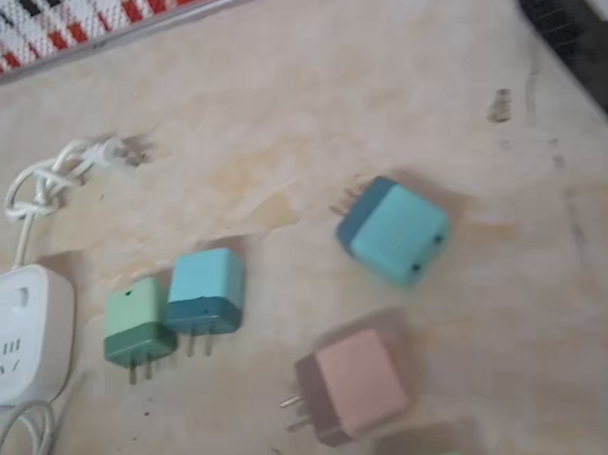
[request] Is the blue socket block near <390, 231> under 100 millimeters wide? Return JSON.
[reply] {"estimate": true}
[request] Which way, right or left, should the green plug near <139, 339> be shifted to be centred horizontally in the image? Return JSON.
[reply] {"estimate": "right"}
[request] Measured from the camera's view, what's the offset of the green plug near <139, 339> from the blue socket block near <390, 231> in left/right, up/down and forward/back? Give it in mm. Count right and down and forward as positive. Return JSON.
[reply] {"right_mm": -141, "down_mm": 57, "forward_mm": 46}
